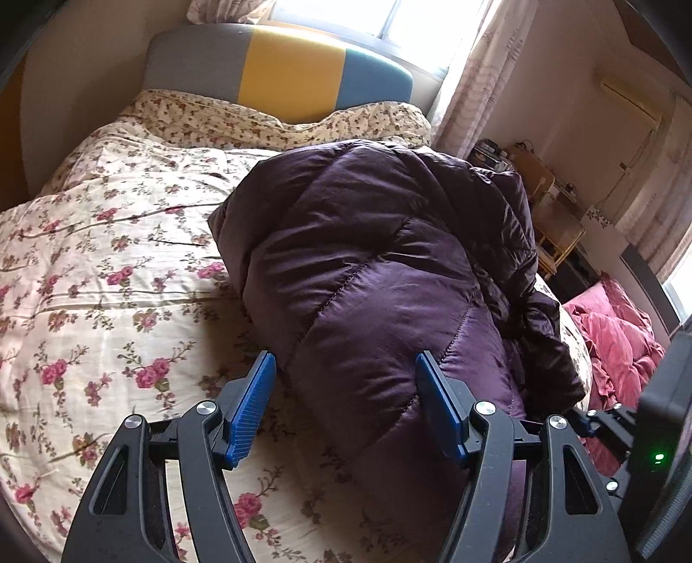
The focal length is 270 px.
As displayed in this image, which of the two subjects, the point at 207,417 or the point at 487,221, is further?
the point at 487,221

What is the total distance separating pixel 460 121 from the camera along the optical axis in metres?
1.169

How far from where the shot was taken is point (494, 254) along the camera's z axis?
15.5 cm

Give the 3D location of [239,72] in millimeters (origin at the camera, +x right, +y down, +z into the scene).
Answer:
(-364, -742, 635)

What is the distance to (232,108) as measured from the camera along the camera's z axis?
0.672 meters

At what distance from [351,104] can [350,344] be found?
3.573 ft

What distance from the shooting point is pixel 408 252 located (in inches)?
5.74

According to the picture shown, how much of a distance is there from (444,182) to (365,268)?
0.264 feet

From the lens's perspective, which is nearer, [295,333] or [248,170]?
[295,333]

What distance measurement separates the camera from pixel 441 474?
8.3 cm

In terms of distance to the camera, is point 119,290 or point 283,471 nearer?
point 283,471

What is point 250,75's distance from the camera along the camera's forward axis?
0.657 m

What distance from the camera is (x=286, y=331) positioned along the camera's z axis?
0.136 m

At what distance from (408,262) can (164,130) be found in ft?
3.090

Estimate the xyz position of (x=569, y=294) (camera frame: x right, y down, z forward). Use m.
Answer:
(1.778, 0.036, 1.570)

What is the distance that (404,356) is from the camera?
0.380 ft

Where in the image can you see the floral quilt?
(108, 282)

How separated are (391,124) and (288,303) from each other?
44.29 inches
